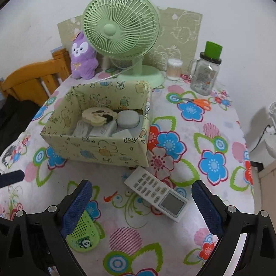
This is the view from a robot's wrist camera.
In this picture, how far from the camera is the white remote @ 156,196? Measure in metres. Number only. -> 0.208
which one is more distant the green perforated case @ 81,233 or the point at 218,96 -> point at 218,96
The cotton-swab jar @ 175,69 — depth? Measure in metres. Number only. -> 0.411
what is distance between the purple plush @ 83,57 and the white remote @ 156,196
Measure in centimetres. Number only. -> 52.5
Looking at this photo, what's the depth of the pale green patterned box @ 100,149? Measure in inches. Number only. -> 7.7
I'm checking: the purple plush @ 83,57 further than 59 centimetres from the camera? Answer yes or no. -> No
